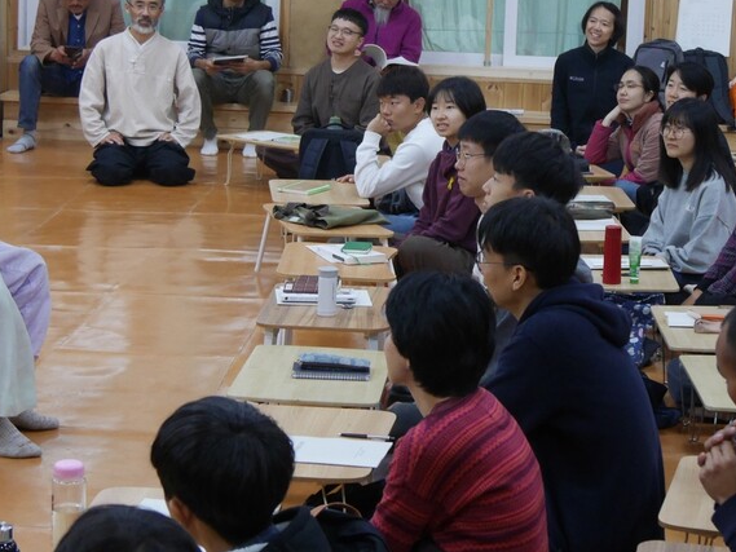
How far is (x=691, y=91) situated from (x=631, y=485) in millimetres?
4913

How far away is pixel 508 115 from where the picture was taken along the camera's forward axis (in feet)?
16.9

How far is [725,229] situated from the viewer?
5.89m

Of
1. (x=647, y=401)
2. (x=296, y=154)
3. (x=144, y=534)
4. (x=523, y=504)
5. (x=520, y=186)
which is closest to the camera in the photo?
(x=144, y=534)

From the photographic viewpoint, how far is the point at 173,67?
9.65 meters

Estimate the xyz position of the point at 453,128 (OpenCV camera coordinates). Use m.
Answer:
(0.34, -0.58, 6.01)

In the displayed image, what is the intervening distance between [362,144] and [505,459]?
4020 millimetres

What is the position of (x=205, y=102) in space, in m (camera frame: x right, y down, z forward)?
(-1.13, -1.21, 10.57)

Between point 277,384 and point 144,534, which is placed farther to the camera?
point 277,384

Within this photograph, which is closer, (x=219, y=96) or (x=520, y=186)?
(x=520, y=186)

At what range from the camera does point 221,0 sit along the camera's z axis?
10563mm

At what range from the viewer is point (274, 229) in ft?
26.9

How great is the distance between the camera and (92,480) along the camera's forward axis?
4.29 meters

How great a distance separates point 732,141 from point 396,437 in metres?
6.86

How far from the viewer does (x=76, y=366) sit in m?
5.47

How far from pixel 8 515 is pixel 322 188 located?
3.11m

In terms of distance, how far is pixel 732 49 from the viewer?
1086cm

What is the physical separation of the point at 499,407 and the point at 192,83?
7183 mm

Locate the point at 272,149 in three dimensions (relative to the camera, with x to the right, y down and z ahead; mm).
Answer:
(-598, -793, 9517)

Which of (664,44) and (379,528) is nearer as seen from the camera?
(379,528)

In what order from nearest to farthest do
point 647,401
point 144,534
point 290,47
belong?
point 144,534 < point 647,401 < point 290,47

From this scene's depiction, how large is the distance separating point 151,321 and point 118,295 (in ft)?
1.51

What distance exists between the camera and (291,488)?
154 inches
